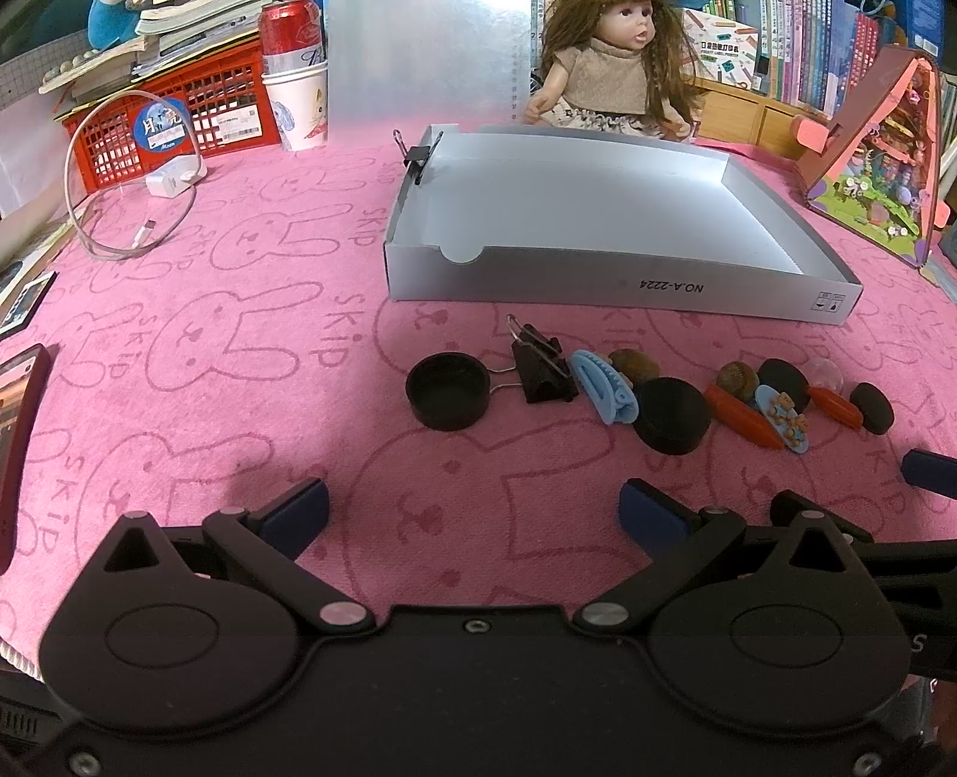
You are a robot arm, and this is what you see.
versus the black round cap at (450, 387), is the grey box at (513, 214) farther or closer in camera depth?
farther
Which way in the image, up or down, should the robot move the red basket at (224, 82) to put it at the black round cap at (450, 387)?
down
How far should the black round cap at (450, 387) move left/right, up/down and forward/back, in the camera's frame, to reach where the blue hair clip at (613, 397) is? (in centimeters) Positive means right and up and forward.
[+6.4, -0.4, -1.2]
